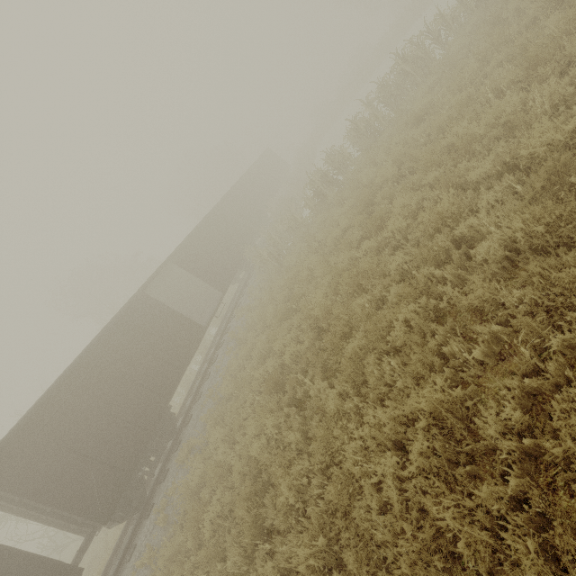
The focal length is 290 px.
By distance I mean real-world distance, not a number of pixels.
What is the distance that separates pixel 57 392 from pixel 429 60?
19.1 metres

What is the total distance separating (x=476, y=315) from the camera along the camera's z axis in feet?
13.5

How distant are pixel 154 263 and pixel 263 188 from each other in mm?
22521

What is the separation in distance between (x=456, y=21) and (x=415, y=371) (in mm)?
16132

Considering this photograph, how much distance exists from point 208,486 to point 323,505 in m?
4.97

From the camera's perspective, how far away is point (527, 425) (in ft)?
9.11

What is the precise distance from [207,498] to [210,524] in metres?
1.35

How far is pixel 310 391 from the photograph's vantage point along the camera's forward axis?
6.22 m

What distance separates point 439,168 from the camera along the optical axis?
6.41 metres

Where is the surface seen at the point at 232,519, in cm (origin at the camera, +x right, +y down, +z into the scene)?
(-118, 493, 613)

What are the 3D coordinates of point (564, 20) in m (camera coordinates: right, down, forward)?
(4.91, -4.75, 5.11)

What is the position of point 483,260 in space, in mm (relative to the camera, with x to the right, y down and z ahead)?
(2990, -419, 4398)

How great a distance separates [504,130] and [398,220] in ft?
8.36

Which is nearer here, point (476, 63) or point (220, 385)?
point (476, 63)

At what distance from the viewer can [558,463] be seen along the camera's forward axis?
2.49m

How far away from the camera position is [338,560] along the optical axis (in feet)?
12.0

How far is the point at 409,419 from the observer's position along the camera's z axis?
383cm

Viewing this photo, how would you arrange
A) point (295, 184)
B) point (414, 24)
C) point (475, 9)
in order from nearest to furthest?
point (475, 9) < point (295, 184) < point (414, 24)

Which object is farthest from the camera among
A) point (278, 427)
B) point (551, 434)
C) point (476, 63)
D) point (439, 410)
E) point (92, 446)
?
point (92, 446)

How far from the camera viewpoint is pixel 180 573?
6.14 metres

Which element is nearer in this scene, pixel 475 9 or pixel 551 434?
pixel 551 434

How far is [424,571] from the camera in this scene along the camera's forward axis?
2.68 meters
